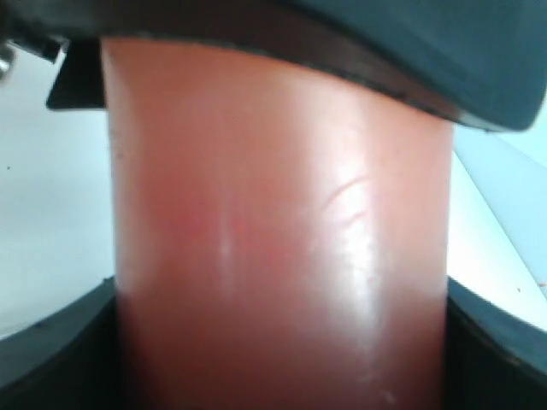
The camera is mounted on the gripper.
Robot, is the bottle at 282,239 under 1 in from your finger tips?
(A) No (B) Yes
A
